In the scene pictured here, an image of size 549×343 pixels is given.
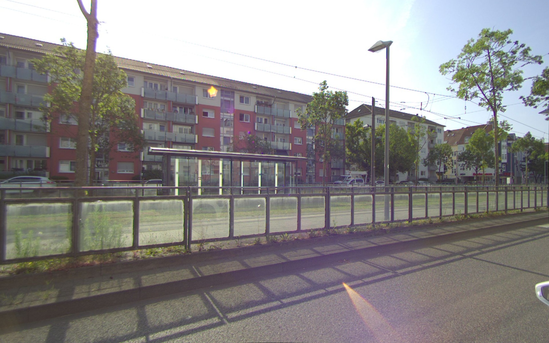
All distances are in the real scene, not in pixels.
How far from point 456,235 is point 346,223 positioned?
3117 millimetres

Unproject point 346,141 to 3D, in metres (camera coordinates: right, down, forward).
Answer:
(13.61, -6.01, 54.55)

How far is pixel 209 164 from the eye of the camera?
4074cm

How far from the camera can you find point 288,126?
4761cm

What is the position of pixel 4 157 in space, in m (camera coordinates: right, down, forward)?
(-28.18, -1.56, 29.13)

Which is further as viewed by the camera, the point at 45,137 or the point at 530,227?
the point at 45,137

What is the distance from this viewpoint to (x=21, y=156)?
3063cm

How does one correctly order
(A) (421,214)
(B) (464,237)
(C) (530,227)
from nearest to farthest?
(B) (464,237)
(A) (421,214)
(C) (530,227)

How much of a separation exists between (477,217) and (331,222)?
6.03 m

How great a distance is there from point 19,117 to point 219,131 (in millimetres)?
22078

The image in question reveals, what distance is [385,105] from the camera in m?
7.08

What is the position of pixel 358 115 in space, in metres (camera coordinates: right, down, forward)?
(18.09, -12.26, 61.90)

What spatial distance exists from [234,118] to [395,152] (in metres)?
24.4

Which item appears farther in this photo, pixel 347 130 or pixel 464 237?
pixel 347 130

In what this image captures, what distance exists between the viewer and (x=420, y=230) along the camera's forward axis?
22.1 ft

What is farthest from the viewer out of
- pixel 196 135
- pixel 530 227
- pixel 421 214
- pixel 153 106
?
pixel 196 135

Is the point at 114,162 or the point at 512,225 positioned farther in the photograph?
the point at 114,162

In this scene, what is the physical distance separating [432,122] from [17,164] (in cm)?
7957

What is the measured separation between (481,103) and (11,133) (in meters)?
41.2

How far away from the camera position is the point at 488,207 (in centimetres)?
980

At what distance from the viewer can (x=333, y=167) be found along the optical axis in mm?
54538

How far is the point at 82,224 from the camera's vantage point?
25.9 feet

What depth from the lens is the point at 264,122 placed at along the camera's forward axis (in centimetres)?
4496
